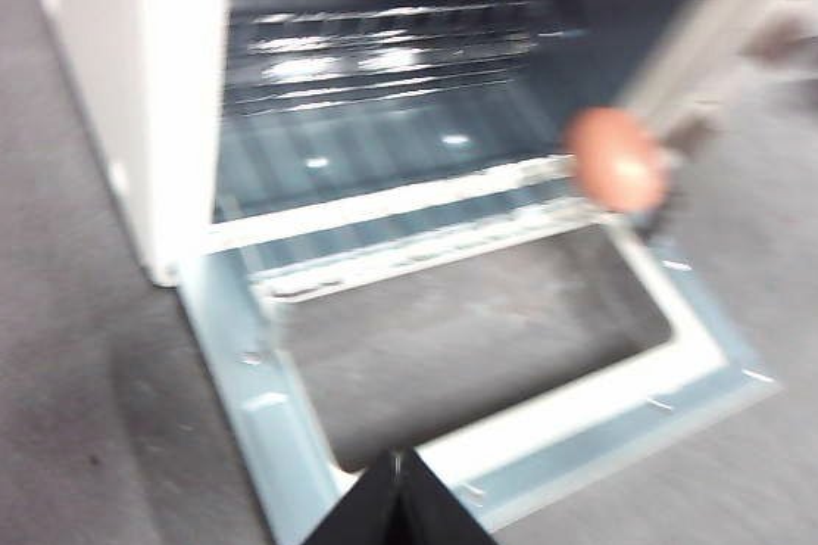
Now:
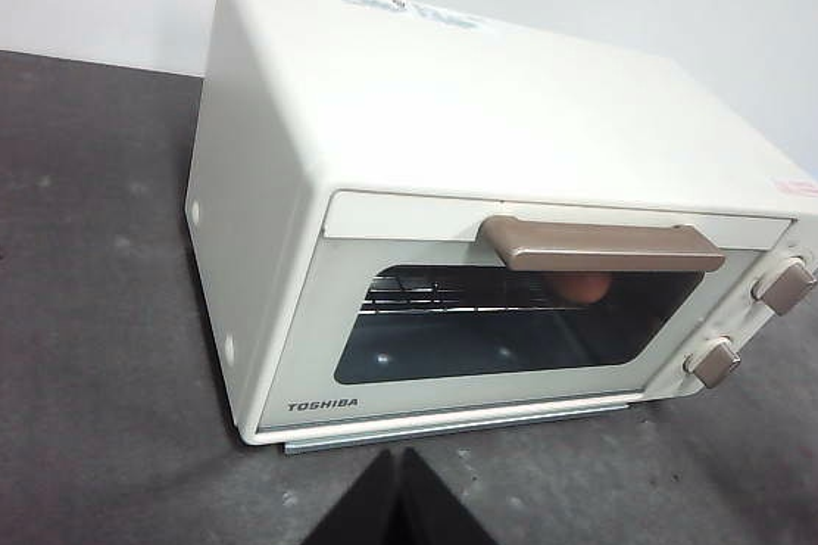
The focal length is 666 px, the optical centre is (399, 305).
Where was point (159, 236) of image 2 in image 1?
[24, 32]
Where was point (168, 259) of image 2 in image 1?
[40, 63]
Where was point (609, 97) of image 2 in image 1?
out of view
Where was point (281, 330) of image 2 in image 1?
[166, 155]
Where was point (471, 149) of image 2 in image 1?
out of view
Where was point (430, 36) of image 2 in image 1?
out of view
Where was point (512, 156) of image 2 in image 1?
out of view
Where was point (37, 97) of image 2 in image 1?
out of view
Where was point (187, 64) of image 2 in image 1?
out of view
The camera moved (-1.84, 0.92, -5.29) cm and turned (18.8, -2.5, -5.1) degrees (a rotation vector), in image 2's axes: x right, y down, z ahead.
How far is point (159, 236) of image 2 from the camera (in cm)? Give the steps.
Match in image 1: (24, 32)
Lens distortion: small
Corrected for the turn = (24, 32) rotated by (-18.8, 2.5, 5.1) degrees = (103, 240)
Parallax in x = 103 − 159 = -56 px
Pixels from centre = 103 − 399 = -296 px
Depth = (focal length × move right − pixels from centre × move ahead) ÷ parallax = (666 × (-1.84) − (-296) × (-5.29)) ÷ (-56) = (-1225.44 − 1565.84) ÷ (-56) = -2791.28 ÷ (-56) = 49.8 cm
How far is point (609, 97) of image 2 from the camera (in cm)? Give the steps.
Match in image 1: out of view, so can't triangulate
Estimated depth ≈ 41.7 cm
